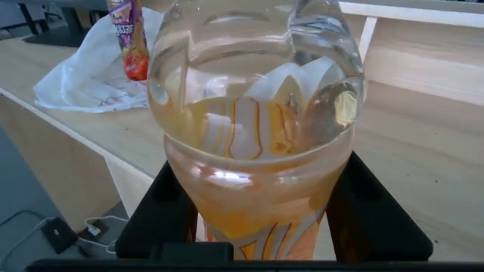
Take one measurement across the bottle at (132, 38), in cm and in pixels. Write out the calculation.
Actual span ≈ 5.6 cm
Edge pixels: (118, 41), (144, 37)
Span in pixels = √((144 - 118)² + (41 - 37)²) = 26 px
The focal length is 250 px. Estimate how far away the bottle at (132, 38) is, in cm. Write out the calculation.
Depth = focal length · actual span / span in pixels = 250 · 5.6 / 26 = 53.8 cm
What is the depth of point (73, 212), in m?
1.27
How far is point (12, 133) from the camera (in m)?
0.94
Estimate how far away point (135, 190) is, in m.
0.39
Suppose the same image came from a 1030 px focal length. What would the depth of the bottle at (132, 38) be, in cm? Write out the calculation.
Depth = focal length · actual span / span in pixels = 1030 · 5.6 / 26 = 221.8 cm
